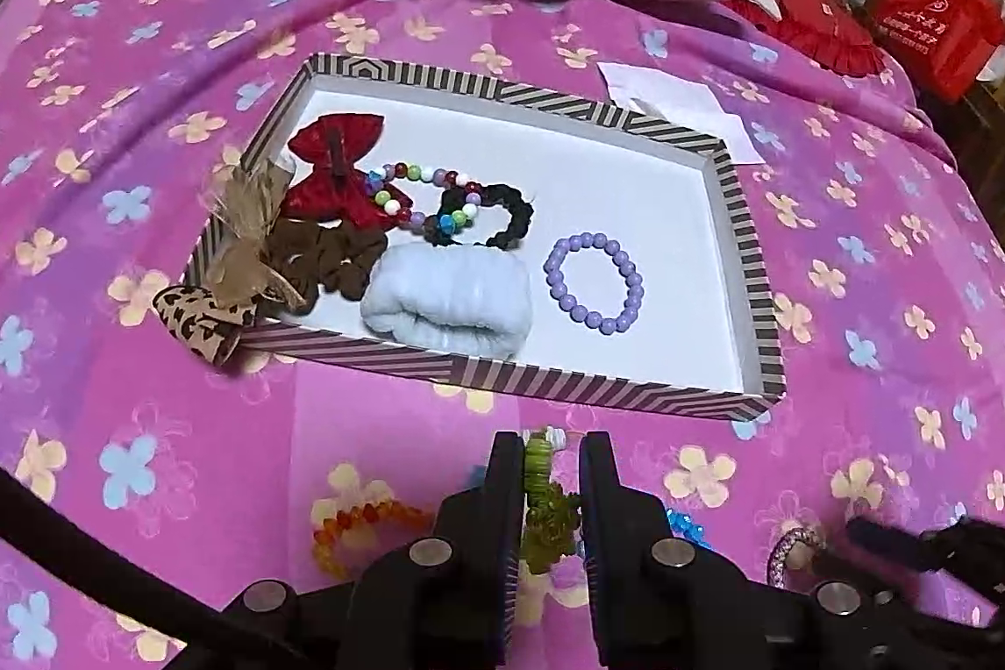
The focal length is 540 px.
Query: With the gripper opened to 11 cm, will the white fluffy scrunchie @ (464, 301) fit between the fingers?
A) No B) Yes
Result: B)
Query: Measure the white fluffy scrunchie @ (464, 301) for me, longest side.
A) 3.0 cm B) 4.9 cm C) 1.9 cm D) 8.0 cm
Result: D)
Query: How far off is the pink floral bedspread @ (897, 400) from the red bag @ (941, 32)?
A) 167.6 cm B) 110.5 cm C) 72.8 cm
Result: B)
